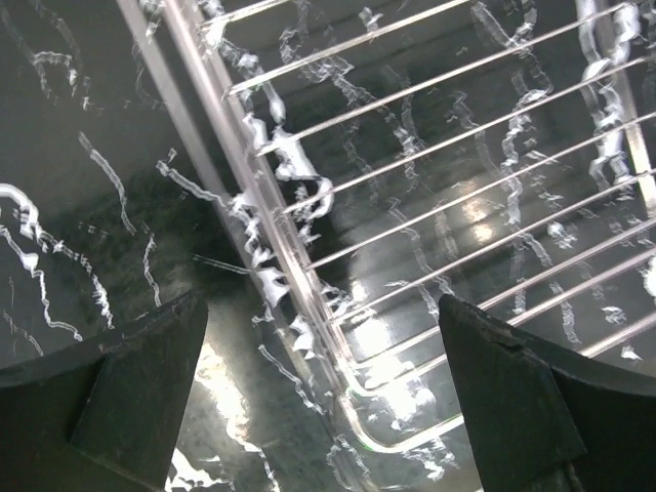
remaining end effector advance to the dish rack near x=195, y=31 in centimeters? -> 12.8 centimeters
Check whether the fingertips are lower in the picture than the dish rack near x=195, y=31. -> Yes
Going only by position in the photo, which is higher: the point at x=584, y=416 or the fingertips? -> The fingertips
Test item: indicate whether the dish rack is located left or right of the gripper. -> Left
